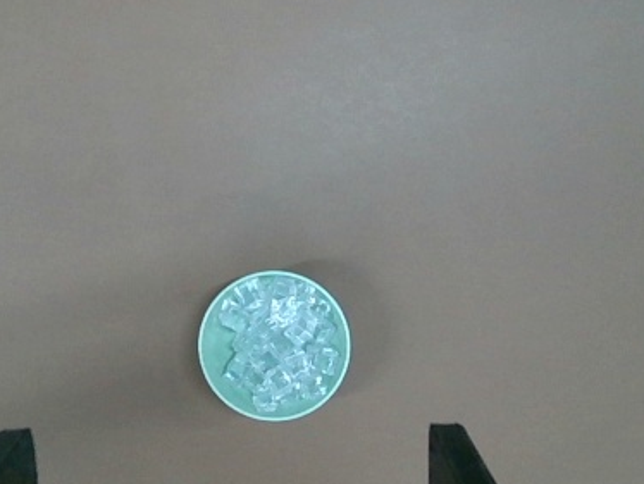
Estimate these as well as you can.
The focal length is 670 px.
**Question:** Robot, how far forward along the approach axis is the green bowl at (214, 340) from your fingertips?
**Answer:** 42.4 centimetres

**Question:** Test item: indicate whether the green bowl is located left or right of the gripper.
**Answer:** left

